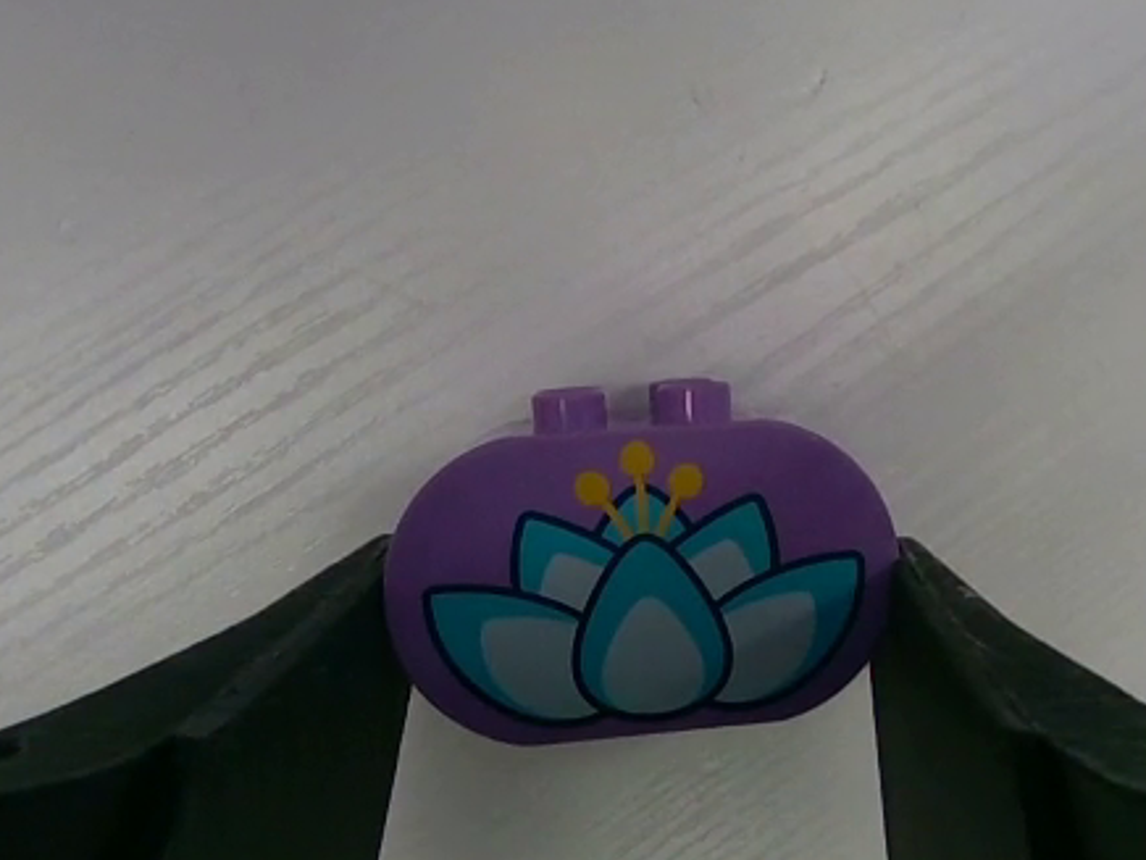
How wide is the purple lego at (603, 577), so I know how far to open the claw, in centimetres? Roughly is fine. 4 centimetres
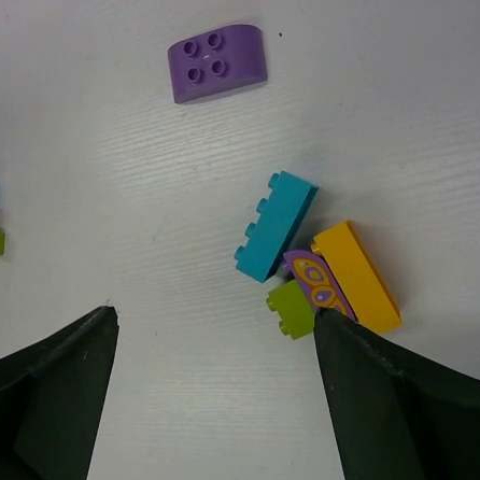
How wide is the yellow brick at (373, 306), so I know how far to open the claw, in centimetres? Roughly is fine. 2 centimetres
